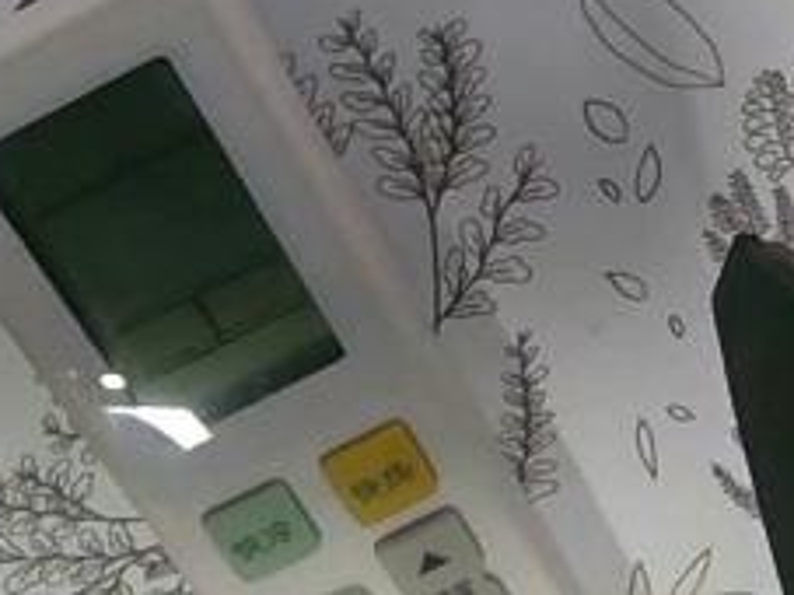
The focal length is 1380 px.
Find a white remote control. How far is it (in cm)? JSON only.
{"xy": [106, 138], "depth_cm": 12.8}
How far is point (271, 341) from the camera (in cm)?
13.8
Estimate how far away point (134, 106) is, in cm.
12.8
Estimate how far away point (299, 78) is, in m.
0.149
